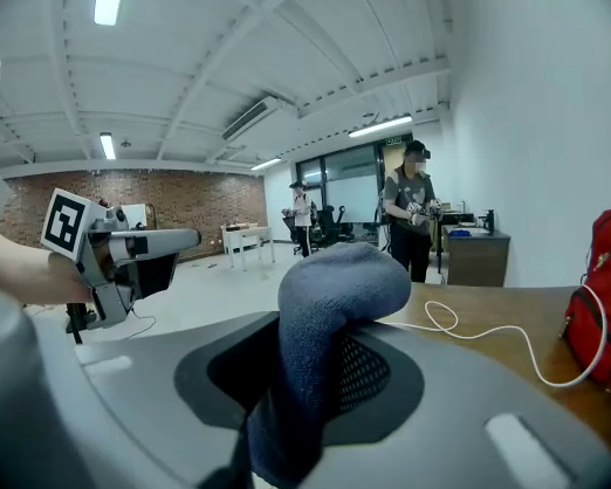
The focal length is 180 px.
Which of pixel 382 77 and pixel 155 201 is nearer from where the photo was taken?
pixel 382 77

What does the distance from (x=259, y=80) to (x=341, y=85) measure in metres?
1.257

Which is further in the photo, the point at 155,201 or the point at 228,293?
the point at 155,201

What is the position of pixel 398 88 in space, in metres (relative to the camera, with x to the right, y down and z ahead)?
(1.554, -2.535, 2.080)

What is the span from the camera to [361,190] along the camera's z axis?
4356 mm

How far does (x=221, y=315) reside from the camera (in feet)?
6.033

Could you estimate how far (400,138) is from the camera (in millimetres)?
3364

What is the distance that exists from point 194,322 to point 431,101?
5.029m

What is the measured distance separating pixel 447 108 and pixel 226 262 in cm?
565.5

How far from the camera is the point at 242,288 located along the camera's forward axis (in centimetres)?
254.8

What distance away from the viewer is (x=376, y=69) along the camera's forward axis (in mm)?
1692

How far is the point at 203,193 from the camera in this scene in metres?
4.439

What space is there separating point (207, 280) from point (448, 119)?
5.302 metres

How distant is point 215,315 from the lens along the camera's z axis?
1837mm

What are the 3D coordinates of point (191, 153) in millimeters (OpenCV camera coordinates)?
(-2946, -2279, 3732)

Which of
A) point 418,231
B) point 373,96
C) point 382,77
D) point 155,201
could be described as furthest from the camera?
point 155,201

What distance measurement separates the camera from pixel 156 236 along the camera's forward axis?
16.3 cm
